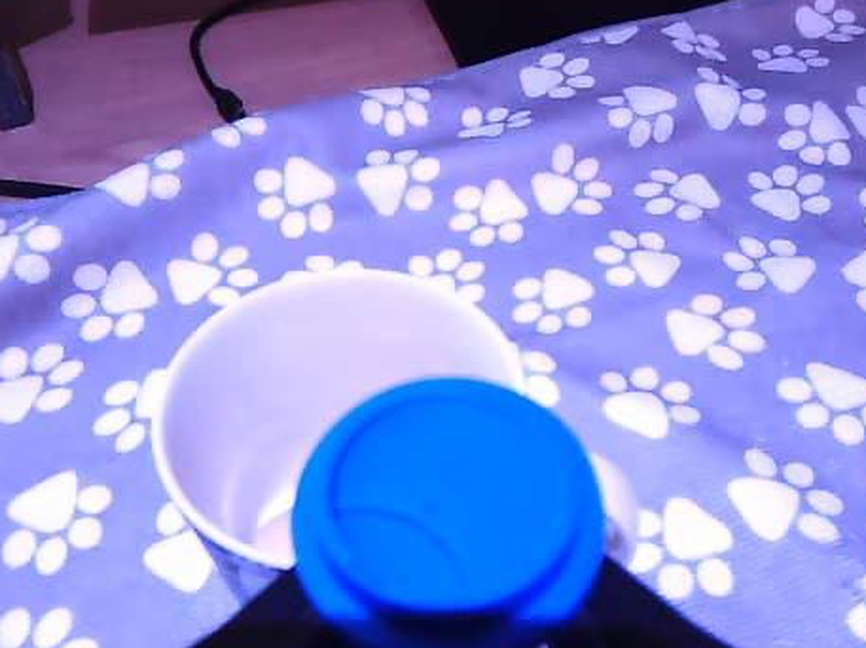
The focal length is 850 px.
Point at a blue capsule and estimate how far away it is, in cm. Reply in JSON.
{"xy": [448, 527], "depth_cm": 9.1}
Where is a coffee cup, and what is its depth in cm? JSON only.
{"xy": [315, 404], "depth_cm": 23.2}
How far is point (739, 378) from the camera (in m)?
0.286
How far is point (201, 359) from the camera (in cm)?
20.1
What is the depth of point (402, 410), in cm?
10.0
